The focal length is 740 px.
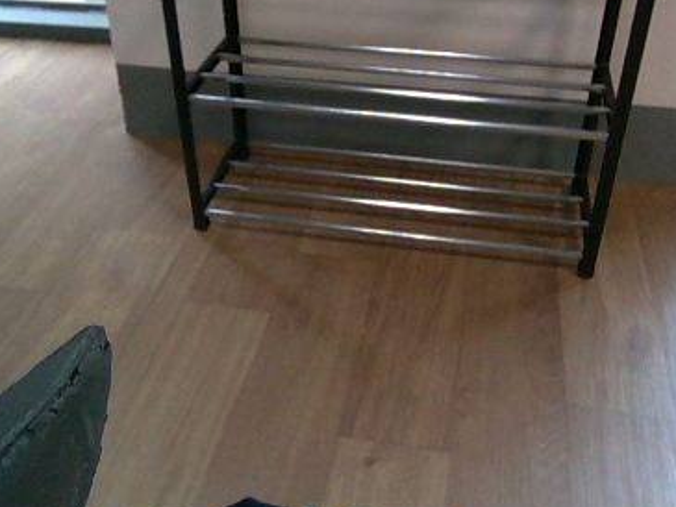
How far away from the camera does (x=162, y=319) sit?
83.1cm

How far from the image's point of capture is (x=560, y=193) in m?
1.043

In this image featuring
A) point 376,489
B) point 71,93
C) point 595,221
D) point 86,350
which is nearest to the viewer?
point 86,350

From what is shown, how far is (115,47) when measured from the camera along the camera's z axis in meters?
1.122

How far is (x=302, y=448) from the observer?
0.700 metres

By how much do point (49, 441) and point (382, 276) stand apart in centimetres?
80.9

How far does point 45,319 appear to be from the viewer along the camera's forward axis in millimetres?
834

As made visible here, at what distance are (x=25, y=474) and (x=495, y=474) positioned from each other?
2.125 ft

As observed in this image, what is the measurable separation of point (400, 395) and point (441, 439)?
0.064 m

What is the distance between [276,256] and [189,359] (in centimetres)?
18.9

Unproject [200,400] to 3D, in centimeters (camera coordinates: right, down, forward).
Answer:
(-13.4, 14.3, 74.4)

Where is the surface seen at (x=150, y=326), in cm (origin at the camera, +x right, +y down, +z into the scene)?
(-20.5, 7.9, 82.4)

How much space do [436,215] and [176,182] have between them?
37.1 cm

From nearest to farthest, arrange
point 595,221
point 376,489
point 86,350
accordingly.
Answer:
point 86,350 < point 376,489 < point 595,221

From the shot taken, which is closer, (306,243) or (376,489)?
(376,489)

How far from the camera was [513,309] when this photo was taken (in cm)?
84.4

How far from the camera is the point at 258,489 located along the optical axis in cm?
66.9

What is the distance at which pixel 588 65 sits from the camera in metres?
0.988

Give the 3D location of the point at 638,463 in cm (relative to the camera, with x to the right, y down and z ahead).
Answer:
(27.5, 19.2, 68.5)

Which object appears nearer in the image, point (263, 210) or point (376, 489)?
point (376, 489)

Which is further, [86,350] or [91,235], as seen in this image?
[91,235]

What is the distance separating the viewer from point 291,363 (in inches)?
30.80

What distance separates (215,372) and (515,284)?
1.190 feet
